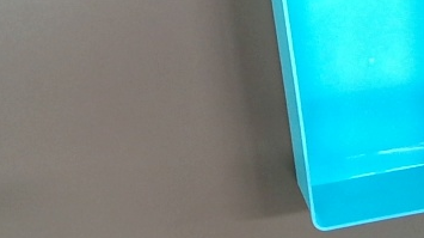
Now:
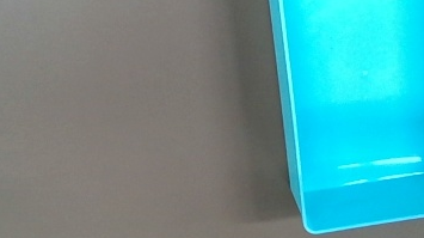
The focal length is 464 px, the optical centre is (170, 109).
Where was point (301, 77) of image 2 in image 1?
[305, 67]
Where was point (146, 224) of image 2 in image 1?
[149, 223]
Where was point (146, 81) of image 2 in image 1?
[144, 77]
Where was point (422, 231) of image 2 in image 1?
out of view
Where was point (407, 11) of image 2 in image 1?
out of view
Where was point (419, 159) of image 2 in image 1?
out of view
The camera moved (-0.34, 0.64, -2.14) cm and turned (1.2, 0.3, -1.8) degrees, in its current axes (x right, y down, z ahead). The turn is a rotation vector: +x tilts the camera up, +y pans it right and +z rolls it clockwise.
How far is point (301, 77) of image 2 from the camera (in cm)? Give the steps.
In image 1: (305, 67)
Lens distortion: small
Without the rotation = (305, 67) rotated by (-1.2, -0.3, 1.8) degrees = (303, 81)
Parallax in y = 81 - 77 = 4 px, too small to triangulate
Depth by eye ≈ 59.8 cm
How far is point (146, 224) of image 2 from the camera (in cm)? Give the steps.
In image 1: (149, 223)
Lens distortion: small
Without the rotation = (149, 223) rotated by (-1.2, -0.3, 1.8) degrees = (143, 233)
Parallax in y = 233 - 224 = 9 px, too small to triangulate
Depth by eye ≈ 64.3 cm
